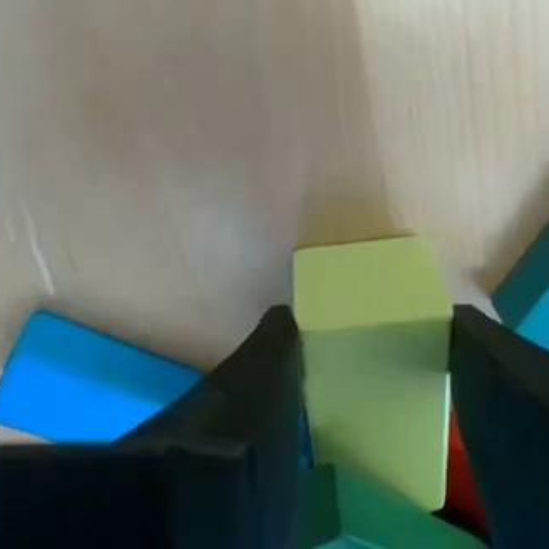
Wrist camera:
up/down in my cam frame to face the green block at (352, 514)
Use a full sentence. In my own camera frame, to point at the green block at (352, 514) I have to go down.
Is the pointing axis of your fingers within 1 in of the yellow-green block at (370, 292)? Write 1 for yes and 0 for no. 1
